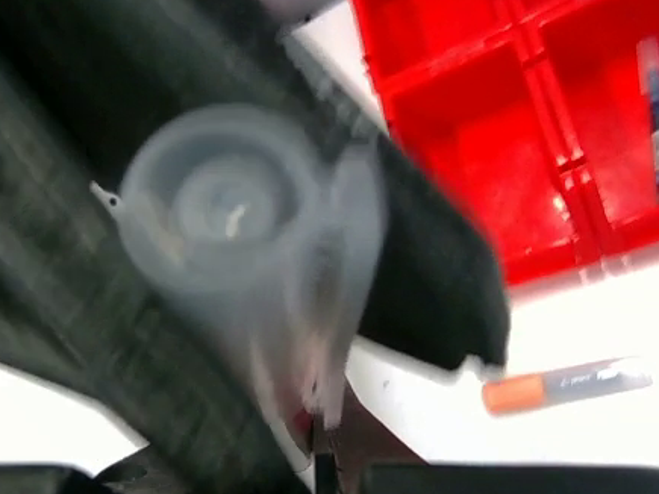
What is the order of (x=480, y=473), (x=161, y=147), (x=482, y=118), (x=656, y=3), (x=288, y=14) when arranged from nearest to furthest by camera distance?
1. (x=480, y=473)
2. (x=161, y=147)
3. (x=656, y=3)
4. (x=482, y=118)
5. (x=288, y=14)

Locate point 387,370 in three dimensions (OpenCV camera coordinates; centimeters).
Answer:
(4.9, 10.6, 50.7)

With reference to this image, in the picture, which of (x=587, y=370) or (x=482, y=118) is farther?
(x=482, y=118)

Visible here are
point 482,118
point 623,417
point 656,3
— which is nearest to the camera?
point 623,417

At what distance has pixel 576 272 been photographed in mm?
459

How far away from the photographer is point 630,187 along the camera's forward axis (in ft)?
1.491

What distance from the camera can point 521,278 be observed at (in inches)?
17.73

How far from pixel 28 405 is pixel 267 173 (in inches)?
29.78

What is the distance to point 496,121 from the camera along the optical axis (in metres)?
0.524

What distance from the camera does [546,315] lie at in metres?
0.460

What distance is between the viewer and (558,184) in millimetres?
421

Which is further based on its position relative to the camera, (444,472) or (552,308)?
(552,308)

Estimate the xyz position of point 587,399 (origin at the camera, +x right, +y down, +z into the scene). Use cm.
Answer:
(18.7, 11.1, 42.8)

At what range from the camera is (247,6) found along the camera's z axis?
5.9 cm

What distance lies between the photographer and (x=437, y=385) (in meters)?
0.483

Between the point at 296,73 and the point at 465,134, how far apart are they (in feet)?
1.639

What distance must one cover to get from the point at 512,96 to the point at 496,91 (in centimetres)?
1.7

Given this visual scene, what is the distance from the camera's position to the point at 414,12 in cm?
60.3

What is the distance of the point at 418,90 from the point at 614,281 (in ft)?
0.692

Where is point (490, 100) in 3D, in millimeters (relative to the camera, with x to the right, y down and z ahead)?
(135, -123, 511)

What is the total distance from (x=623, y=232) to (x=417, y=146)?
0.186m

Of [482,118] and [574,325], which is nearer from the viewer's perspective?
[574,325]

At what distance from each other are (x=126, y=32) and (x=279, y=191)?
0.022 m
